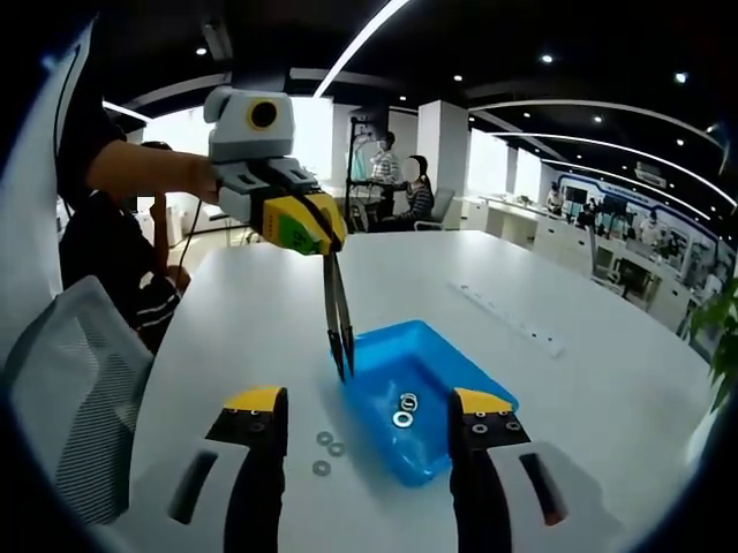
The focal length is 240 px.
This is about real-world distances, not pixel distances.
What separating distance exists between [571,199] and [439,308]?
17.863ft

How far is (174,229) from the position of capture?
2.942m

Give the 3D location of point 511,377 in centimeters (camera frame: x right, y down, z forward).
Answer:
(18.6, 12.7, 26.6)

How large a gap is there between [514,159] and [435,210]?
15.332ft

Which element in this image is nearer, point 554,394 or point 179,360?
point 554,394

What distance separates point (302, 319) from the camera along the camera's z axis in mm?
377

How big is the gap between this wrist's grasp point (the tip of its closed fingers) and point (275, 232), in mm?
111

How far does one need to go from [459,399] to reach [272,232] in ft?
0.442

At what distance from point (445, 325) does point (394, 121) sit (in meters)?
4.766

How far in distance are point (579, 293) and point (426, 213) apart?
1.819m

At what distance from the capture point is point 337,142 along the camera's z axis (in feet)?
12.451

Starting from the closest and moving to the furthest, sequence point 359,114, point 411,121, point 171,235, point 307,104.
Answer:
point 359,114, point 171,235, point 307,104, point 411,121

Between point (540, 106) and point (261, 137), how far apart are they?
479.8 cm

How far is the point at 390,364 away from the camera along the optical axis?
29.0 cm

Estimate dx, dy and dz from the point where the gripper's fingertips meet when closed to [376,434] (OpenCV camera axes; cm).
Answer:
(0.1, 7.4, 6.0)

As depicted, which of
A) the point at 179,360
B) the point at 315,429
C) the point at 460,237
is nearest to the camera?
the point at 315,429

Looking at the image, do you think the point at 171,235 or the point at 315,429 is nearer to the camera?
the point at 315,429

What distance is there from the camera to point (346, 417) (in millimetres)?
218

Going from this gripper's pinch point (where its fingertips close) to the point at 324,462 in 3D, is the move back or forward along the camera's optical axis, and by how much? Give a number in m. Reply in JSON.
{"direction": "forward", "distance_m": 0.043}

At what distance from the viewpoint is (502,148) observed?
4.626 metres

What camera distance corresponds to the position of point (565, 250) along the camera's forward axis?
1820mm

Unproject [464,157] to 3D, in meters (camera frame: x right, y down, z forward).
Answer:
(1.775, -2.369, 3.950)

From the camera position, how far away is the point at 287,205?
13.2 centimetres

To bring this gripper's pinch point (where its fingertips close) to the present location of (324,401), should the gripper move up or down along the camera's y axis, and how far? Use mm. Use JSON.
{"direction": "down", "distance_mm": 67}

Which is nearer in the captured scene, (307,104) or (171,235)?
(171,235)

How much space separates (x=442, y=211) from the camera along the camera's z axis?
220.6cm

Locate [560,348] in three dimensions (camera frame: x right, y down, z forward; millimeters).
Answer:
(324, 114, 310)
